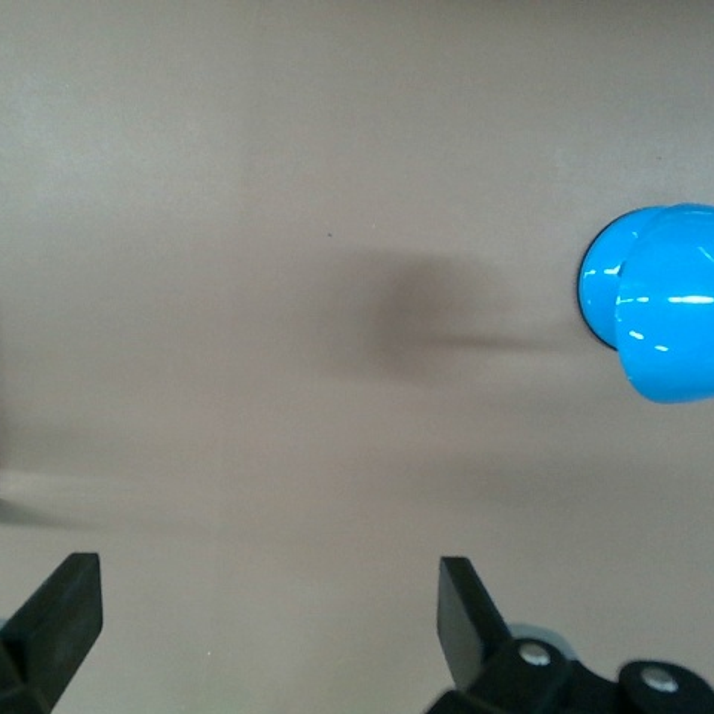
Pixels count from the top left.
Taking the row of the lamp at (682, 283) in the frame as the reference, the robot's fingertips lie below it.
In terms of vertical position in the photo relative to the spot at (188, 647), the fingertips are further up.
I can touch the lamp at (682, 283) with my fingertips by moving 21 cm to the right, 8 cm up and 15 cm forward.
